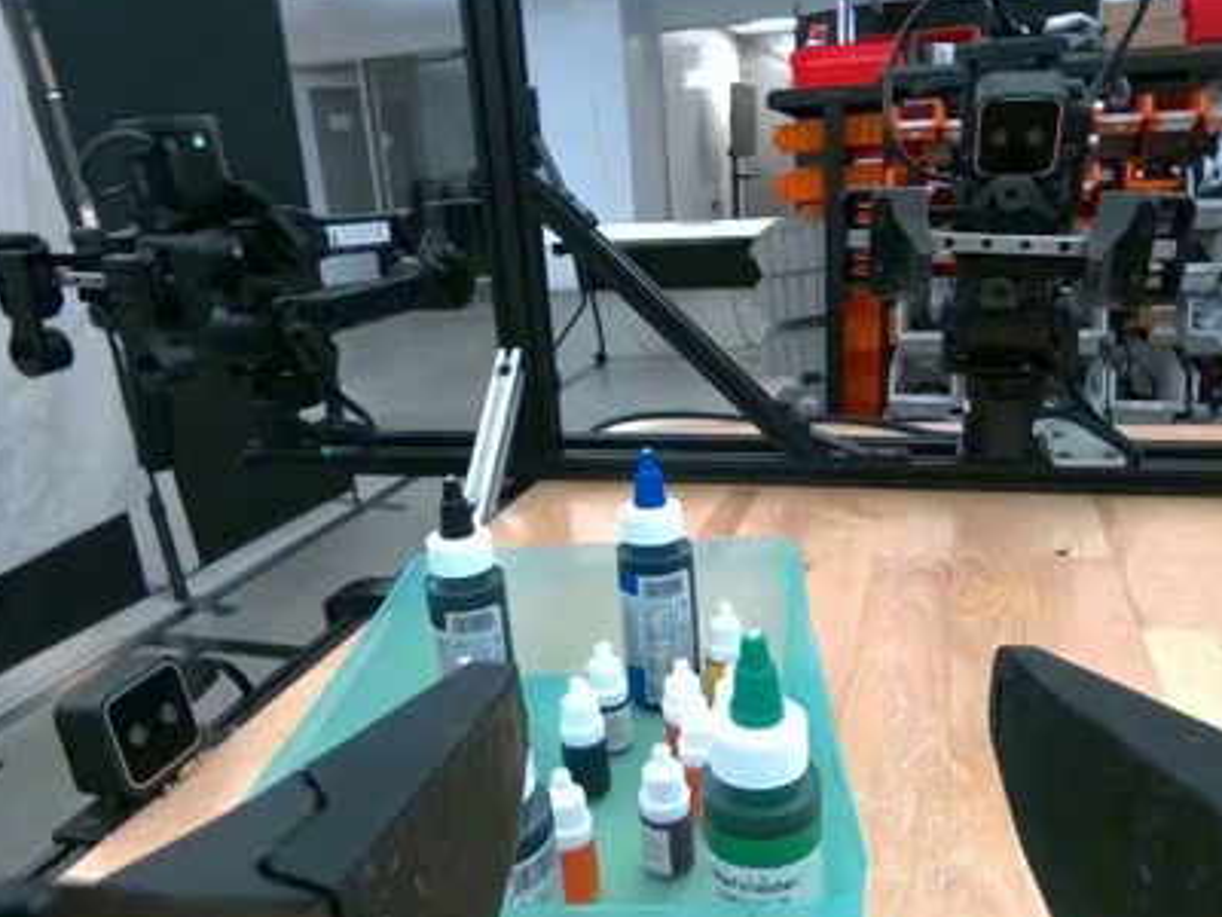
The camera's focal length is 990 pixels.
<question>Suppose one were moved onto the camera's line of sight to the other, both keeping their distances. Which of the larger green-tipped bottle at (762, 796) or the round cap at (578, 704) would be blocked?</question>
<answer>the round cap</answer>
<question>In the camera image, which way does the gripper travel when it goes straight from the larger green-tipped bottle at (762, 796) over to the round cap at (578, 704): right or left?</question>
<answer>left</answer>
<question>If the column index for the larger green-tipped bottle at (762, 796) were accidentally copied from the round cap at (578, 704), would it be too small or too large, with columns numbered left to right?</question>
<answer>too small</answer>
